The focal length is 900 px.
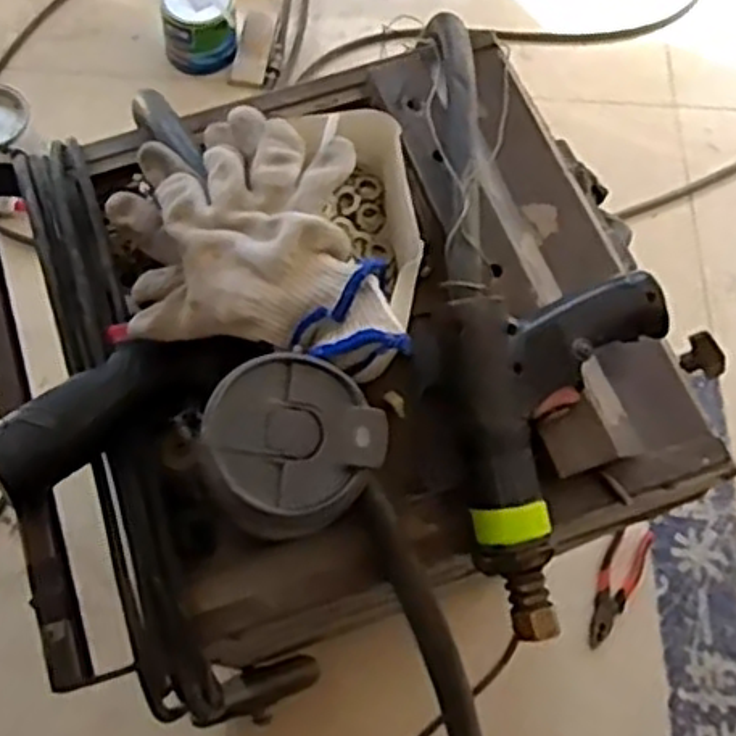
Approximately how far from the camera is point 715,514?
5.312 ft

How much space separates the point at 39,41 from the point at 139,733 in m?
1.353

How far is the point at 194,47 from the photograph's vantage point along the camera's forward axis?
5.676 ft

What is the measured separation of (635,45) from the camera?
1.927 metres

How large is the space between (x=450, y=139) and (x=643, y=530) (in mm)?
1082

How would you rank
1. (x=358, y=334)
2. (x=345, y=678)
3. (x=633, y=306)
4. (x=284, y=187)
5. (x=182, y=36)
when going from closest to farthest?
(x=358, y=334) < (x=284, y=187) < (x=633, y=306) < (x=345, y=678) < (x=182, y=36)

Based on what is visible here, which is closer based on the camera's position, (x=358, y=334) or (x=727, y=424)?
(x=358, y=334)

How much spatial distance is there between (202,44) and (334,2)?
36.9 cm

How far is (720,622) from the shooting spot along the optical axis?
5.164 feet

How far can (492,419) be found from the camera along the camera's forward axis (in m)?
0.581

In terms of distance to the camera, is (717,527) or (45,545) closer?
(45,545)

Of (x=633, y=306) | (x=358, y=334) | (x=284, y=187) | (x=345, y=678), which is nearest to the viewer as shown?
(x=358, y=334)

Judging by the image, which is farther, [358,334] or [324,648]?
[324,648]

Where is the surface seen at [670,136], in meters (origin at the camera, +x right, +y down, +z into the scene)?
(0.602, -0.469, 1.853)

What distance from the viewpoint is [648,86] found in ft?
6.219

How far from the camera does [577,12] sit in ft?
6.231

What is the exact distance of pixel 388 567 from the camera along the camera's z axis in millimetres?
607

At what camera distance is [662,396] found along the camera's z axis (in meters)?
0.666

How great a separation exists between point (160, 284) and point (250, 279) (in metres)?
0.087

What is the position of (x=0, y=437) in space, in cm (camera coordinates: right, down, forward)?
(-22.2, 4.2, 53.5)

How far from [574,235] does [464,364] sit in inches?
7.20

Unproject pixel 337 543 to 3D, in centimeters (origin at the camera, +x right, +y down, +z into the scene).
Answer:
(-2.2, 11.0, 60.0)

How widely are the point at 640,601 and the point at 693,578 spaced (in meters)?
0.102
